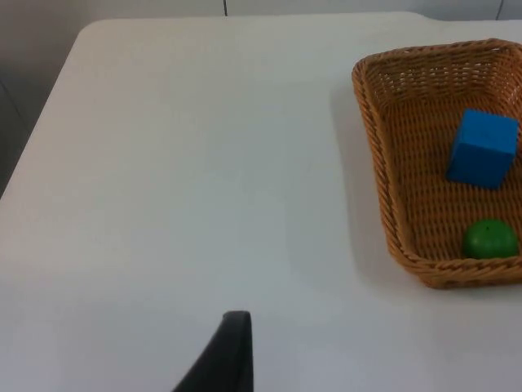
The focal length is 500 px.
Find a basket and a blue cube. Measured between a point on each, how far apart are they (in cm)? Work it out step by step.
Basket: at (371, 139), depth ≈ 48.3 cm
Blue cube: at (483, 149), depth ≈ 45.9 cm
Gap across the image ≈ 9.7 cm
Depth gap = 48.3 − 45.9 = 2.4 cm
Total distance = √(gap across the image² + depth gap²) = √(9.7² + 2.4²) = 10.0 cm
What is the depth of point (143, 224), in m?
0.503
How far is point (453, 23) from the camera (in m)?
0.687
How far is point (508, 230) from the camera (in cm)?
41.7
